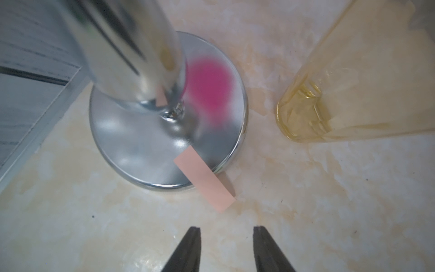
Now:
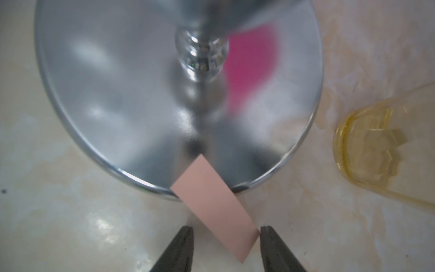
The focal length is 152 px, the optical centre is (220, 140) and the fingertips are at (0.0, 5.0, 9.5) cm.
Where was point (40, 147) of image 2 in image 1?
[104, 186]
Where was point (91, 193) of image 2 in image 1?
[136, 203]
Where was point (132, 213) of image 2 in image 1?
[161, 208]
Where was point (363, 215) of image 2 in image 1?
[318, 161]
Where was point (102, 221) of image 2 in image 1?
[146, 217]
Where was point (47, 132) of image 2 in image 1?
[105, 177]
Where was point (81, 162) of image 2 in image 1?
[126, 188]
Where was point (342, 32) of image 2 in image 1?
[257, 49]
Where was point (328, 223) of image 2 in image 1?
[292, 175]
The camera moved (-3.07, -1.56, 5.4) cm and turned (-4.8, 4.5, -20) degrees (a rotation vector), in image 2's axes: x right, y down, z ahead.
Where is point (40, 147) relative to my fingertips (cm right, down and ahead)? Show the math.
Same point in image 1: (104, 186)
Lens distortion: small
With the camera's turn undone = (104, 186) rotated by (4.8, -4.5, 20) degrees = (78, 129)
Disparity in x = 78 − 40 = 38 px
Pixels from centre = 78 − 220 = -142 px
Depth = (focal length × move right − pixels from centre × move ahead) ÷ disparity = (152 × (-3.07) − (-142) × 5.4) ÷ 38 = (-466.64 − (-766.8)) ÷ 38 = 300.16 ÷ 38 = 7.9 cm
Right of the camera = (x − centre x) × depth ÷ focal length = (40 − 220) × 7.9 ÷ 152 = -9.4 cm
Down from the camera = (y − centre y) × depth ÷ focal length = (147 − 140) × 7.9 ÷ 152 = 0.4 cm
Offset = (right, down, depth) − fingertips = (-9.4, 0.4, 7.9) − (0.0, 5.0, 9.5) = (-9.4, -4.6, -1.6) cm
Would the fingertips close on that exact spot? no
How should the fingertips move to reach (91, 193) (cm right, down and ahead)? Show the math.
Same point in image 1: (136, 203)
Lens distortion: small, but non-square pixels can throw off triangulation
Depth ≈ 8.2 cm
Right of the camera ≈ -7.0 cm
Down from the camera ≈ 2.7 cm
Offset = (right, down, depth) − fingertips = (-7.0, 2.7, 8.2) − (0.0, 5.0, 9.5) = (-7.0, -2.3, -1.3) cm
Would the fingertips close on that exact spot? no
